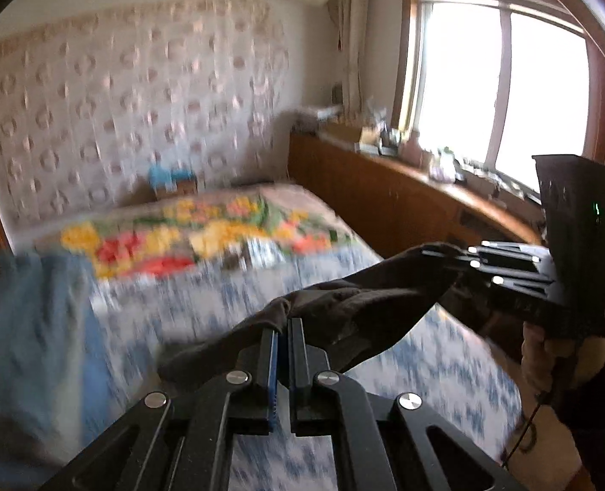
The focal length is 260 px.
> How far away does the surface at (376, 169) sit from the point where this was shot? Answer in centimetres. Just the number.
154.3
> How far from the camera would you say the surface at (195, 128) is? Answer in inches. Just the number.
66.1
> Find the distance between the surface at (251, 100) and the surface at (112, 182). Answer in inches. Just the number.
46.5
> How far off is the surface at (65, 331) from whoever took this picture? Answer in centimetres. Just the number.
16.3
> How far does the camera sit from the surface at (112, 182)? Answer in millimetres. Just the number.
1473
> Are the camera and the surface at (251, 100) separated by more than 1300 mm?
Yes.
